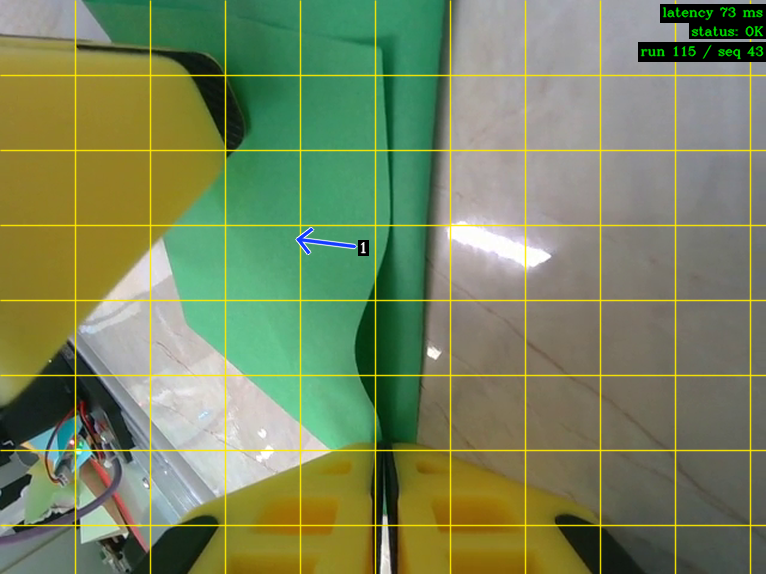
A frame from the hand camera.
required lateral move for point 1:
left
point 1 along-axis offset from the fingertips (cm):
1.2
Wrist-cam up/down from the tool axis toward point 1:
up
